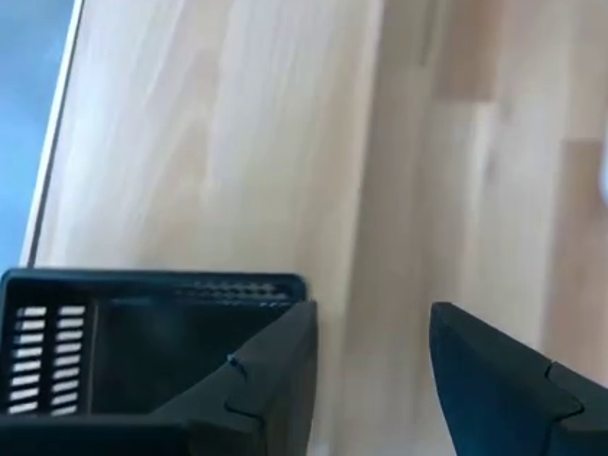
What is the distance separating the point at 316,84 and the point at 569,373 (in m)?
0.238

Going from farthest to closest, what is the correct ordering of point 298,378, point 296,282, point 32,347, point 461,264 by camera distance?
point 461,264 > point 32,347 > point 296,282 > point 298,378

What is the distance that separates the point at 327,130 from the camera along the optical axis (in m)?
0.273

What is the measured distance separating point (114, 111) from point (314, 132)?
5.14 inches

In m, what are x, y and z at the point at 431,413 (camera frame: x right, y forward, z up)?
(0.078, 0.277, -0.114)

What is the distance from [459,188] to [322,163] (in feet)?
0.300

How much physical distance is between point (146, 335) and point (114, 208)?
8.0cm

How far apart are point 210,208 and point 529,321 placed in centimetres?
20.3

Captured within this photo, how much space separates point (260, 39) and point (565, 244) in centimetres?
22.4

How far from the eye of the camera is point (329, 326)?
256mm

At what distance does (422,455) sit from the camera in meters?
0.274

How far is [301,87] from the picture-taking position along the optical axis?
0.920ft

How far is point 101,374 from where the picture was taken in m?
0.289

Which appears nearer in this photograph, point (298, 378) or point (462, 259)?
point (298, 378)

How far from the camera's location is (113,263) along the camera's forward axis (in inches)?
11.48

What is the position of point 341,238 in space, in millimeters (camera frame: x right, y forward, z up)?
(21, 262, -6)

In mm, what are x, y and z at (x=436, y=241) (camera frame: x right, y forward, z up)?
(84, 291, -9)

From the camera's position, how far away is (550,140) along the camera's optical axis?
0.929ft

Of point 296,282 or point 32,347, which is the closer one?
point 296,282

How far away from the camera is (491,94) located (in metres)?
0.296

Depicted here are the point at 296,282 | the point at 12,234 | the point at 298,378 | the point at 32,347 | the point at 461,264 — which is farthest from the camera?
the point at 12,234

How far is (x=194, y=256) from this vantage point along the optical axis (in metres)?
0.281

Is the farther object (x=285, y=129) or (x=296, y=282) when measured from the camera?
(x=285, y=129)
